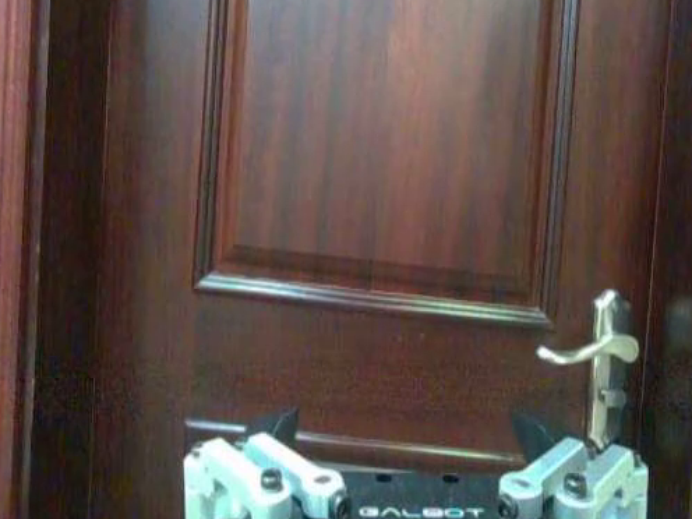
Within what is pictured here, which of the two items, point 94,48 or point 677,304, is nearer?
point 677,304

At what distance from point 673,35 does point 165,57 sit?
2.005 ft

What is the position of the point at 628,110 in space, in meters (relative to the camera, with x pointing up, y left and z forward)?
(0.137, -0.347, 0.531)

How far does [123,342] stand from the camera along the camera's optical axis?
1.891ft

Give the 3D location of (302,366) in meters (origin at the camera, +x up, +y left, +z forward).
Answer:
(-0.098, 0.053, 0.563)

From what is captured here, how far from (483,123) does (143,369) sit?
47.4 centimetres

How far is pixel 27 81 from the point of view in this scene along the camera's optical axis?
474 millimetres

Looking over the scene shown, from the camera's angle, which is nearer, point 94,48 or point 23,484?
point 23,484

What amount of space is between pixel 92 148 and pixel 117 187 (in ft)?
0.138

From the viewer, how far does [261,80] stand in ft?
1.861

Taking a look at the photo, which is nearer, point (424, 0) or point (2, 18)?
point (2, 18)

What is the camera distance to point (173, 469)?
22.61 inches

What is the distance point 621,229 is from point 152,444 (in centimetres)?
61.0

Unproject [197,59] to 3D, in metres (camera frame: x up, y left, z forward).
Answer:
(0.182, 0.178, 0.571)

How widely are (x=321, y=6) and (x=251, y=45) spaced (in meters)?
0.092

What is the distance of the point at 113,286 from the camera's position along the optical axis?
22.69 inches

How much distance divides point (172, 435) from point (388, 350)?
0.910 ft

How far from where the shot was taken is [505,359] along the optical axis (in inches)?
21.38

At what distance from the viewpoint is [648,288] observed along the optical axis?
522mm

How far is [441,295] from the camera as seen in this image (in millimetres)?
551

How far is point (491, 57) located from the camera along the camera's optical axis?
545mm
